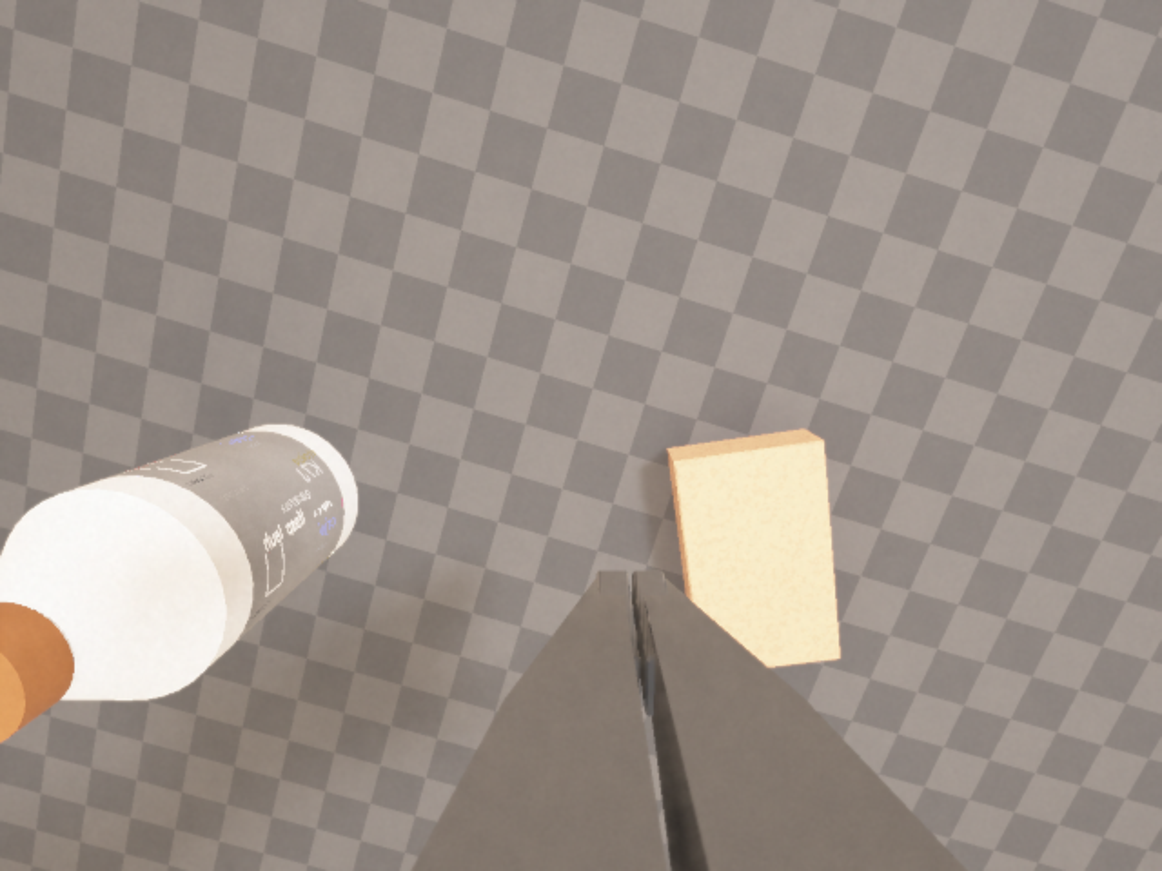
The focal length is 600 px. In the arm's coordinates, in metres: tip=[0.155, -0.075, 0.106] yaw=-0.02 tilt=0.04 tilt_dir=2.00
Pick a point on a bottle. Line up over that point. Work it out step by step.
Bottle: at (162, 567)
Spot straight below the gripper: (615, 468)
Gap right in the picture ≈ -0.128 m
Gap up in the picture ≈ 0.000 m
Picture right, in the arm's axes = (cos(yaw), sin(yaw)) = (cos(-0.02), sin(-0.02)) = (1.000, -0.020)
Picture up, in the arm's axes = (-sin(yaw), cos(yaw)) = (0.020, 1.000)
Move = gap right × picture right + gap up × picture up = -0.128 × (1.000, -0.020) + 0.000 × (0.020, 1.000) = (-0.128, 0.003) m
Goal = tip + move = (0.155, -0.075) + (-0.128, 0.003) = (0.027, -0.072) m
Distance to move = √((-0.128)² + 0.003²) = 0.128 m
Already lined up (within 0.02 m)? 0.128 ≥ 0.02, so no
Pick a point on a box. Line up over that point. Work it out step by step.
Box: at (759, 541)
Spot straight below the gripper: (615, 468)
Gap right in the picture ≈ 0.058 m
Gap up in the picture ≈ -0.024 m
Picture right, in the arm's axes = (cos(yaw), sin(yaw)) = (cos(-0.02), sin(-0.02)) = (1.000, -0.020)
Picture up, in the arm's axes = (-sin(yaw), cos(yaw)) = (0.020, 1.000)
Move = gap right × picture right + gap up × picture up = 0.058 × (1.000, -0.020) + (-0.024) × (0.020, 1.000) = (0.058, -0.025) m
Goal = tip + move = (0.155, -0.075) + (0.058, -0.025) = (0.213, -0.100) m
Distance to move = √(0.058² + (-0.025)²) = 0.063 m
Already lined up (within 0.02 m)? 0.063 ≥ 0.02, so no
